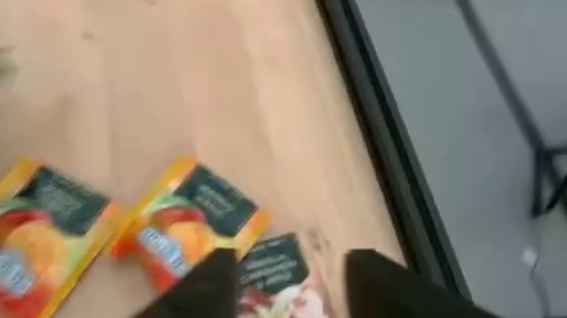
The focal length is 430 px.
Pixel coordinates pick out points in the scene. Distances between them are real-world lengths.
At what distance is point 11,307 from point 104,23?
191mm

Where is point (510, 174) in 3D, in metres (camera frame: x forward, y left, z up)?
(1.451, -0.726, -0.052)

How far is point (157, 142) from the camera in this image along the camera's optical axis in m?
0.258

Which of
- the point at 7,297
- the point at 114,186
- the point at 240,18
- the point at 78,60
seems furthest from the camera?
the point at 240,18

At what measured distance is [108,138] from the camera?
25.2 cm

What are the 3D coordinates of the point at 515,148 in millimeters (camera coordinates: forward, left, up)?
(1511, -771, 31)

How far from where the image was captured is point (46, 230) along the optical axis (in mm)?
214

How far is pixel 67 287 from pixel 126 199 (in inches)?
2.22

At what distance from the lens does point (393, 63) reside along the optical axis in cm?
157.2

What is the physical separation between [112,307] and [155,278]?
0.084 feet

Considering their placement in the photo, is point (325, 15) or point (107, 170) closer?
point (107, 170)

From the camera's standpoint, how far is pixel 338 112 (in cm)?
30.3

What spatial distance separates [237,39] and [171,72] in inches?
2.22

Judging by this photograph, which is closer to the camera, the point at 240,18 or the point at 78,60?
the point at 78,60

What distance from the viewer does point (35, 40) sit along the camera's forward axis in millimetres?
270

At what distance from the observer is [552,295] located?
126.3cm

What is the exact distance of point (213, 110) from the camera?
0.914 ft

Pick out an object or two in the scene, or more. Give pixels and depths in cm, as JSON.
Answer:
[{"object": "black frame rail", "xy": [381, 115], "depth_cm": 28.8}]
